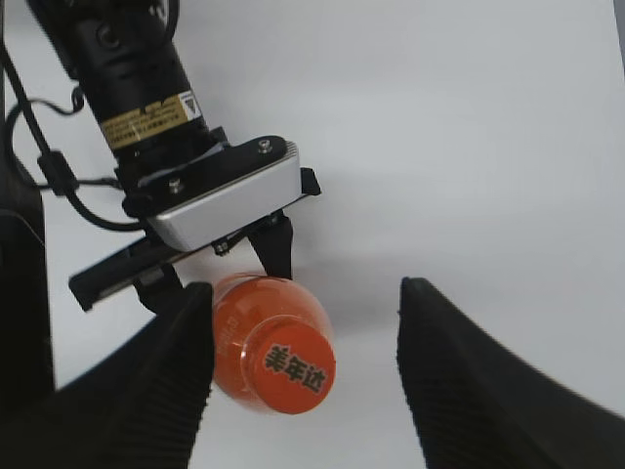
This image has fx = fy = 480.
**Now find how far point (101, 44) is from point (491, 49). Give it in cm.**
37.6 centimetres

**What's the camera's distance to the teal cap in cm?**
Can't see any teal cap

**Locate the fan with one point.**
Not in the image

